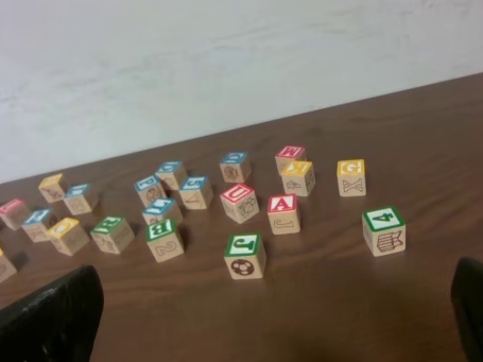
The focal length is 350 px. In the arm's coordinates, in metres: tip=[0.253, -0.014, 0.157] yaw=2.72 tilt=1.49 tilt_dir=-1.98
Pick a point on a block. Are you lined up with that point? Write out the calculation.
Block: at (383, 222)
Spot straight below the gripper: below the picture
Error right in the picture ≈ 0.073 m
Error up in the picture ≈ 0.177 m
Picture right, in the arm's axes = (cos(yaw), sin(yaw)) = (cos(2.72), sin(2.72)) = (-0.912, 0.409)
Picture up, in the arm's axes = (-sin(yaw), cos(yaw)) = (-0.409, -0.912)
Move = error right × picture right + error up × picture up = 0.073 × (-0.912, 0.409) + 0.177 × (-0.409, -0.912) = (-0.139, -0.132) m
New position = tip + move = (0.253, -0.014) + (-0.139, -0.132) = (0.114, -0.146) m
Distance to move = √((-0.139)² + (-0.132)²) = 0.192 m
Lined up (within 0.02 m)? 0.192 ≥ 0.02, so no
